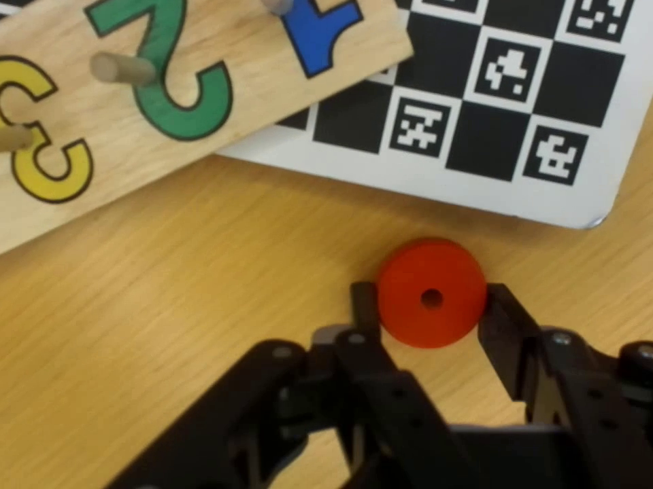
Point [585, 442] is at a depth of 8.1 centimeters.
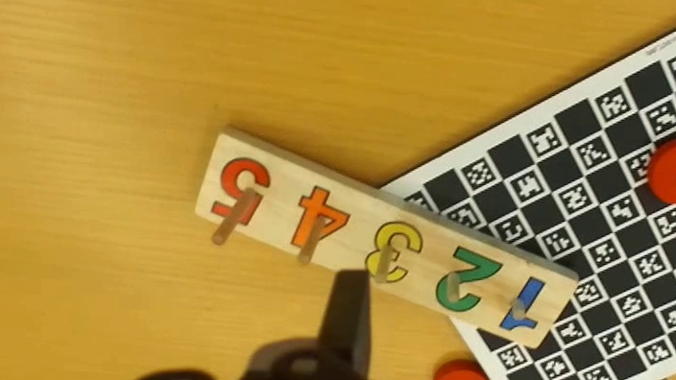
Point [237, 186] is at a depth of 39.4 centimeters.
